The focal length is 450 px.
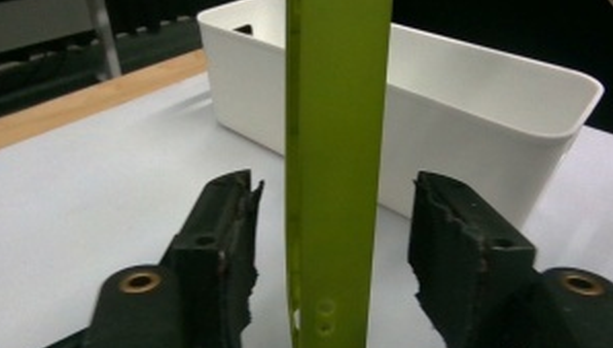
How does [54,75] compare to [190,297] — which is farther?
[54,75]

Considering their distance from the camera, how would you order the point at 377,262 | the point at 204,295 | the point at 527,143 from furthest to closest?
the point at 377,262 → the point at 527,143 → the point at 204,295

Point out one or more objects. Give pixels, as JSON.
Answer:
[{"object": "white bin", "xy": [474, 101]}]

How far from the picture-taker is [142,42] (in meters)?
2.226

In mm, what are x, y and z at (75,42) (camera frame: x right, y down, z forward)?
(-1033, -588, 1970)

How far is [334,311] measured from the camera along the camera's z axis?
8.6cm

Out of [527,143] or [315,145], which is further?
[527,143]

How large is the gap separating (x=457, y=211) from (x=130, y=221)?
258mm

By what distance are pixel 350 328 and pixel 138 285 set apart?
1.64 inches

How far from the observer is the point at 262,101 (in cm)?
34.1

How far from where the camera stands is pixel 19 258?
26.5 cm

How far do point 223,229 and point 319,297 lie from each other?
23mm

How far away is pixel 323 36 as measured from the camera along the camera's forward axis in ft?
0.201

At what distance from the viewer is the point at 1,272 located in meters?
0.256

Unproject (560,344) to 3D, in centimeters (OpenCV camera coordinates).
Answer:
(3.5, 2.3, 6.1)

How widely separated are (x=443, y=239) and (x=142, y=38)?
2.436m

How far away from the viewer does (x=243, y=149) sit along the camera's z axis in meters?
0.371

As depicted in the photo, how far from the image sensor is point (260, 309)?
0.244 m
